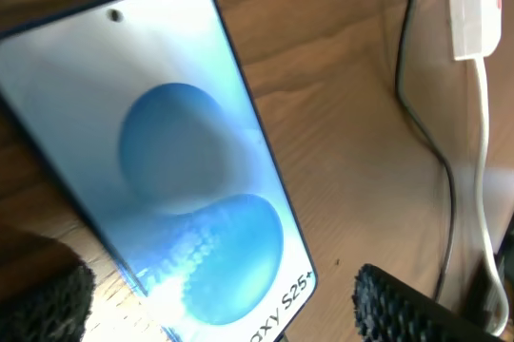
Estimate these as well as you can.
Measured from the fingertips, the phone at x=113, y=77 is 0.069 m away.
